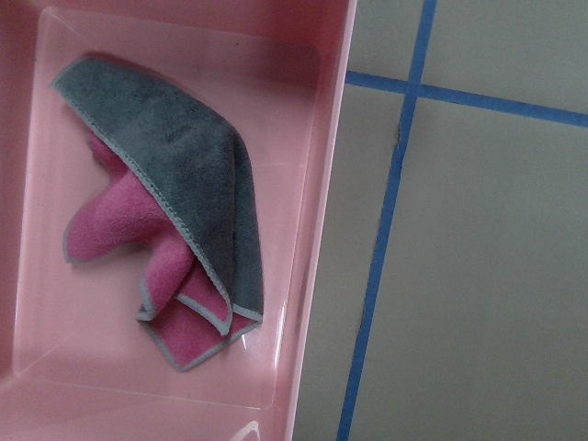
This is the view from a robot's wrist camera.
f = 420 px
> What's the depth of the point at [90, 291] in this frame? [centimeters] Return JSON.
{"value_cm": 35.1}
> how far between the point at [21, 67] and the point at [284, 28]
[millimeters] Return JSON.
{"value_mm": 200}
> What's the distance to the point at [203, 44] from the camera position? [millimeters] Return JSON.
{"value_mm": 332}
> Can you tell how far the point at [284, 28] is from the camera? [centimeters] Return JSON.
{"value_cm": 31.1}
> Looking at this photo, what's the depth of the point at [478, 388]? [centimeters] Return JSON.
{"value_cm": 36.5}
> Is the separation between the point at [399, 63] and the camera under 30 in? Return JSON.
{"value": true}
